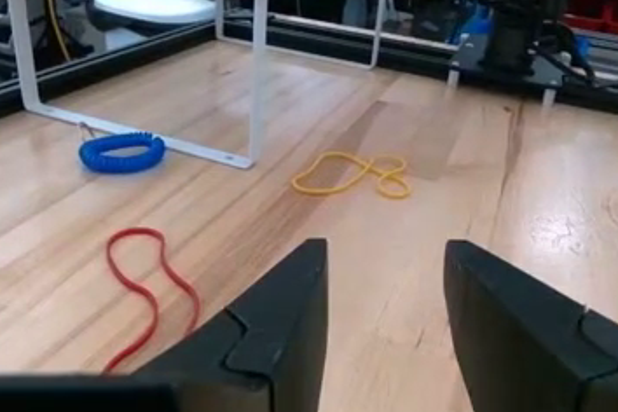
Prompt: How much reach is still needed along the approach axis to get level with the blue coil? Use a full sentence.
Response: To be level with the blue coil, the gripper must still advance 10.5 inches.

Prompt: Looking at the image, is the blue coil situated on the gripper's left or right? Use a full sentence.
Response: For alignment with the blue coil, the direction of travel is left.

